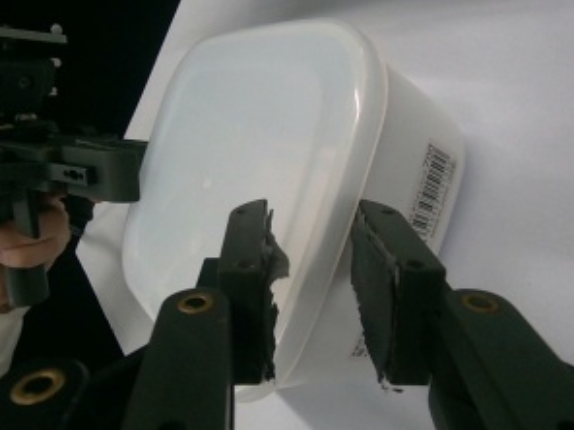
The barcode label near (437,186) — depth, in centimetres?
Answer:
13.6
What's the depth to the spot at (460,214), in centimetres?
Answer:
14.8
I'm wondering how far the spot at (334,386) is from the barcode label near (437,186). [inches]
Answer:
3.4
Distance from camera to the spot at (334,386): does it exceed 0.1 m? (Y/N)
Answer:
Y
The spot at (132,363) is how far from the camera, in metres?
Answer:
0.065
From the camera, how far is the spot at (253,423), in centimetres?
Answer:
19.4
